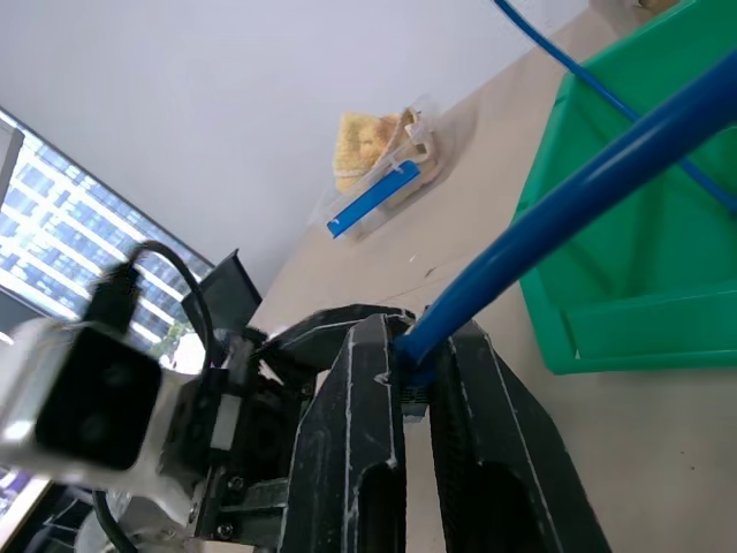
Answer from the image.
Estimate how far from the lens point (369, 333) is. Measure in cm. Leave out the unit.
7.9
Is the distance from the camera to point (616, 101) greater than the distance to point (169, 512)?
yes
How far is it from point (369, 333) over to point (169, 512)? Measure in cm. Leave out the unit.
13.6
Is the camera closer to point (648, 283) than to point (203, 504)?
no
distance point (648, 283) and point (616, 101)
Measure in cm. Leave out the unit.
9.4
